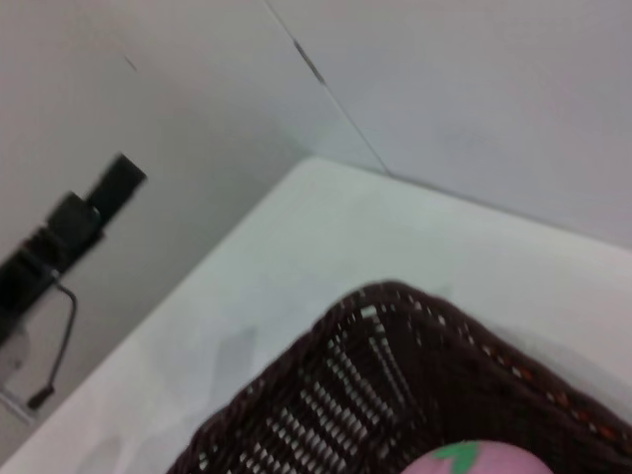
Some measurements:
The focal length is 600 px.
depth of the spot at (285, 209)
(1) 71.1 cm (2) 152.9 cm
1
what's the real distance the spot at (437, 238) to the spot at (580, 344)
(1) 8.4 cm (2) 2.2 cm (3) 4.3 cm (4) 16.7 cm
4
is the spot at (45, 94) more distant from the lens than the spot at (580, 344)
(1) No (2) Yes
2
Tell me the distance between the camera and the spot at (560, 341).
(1) 142.3 cm (2) 72.3 cm (3) 18.7 cm (4) 36.8 cm
4
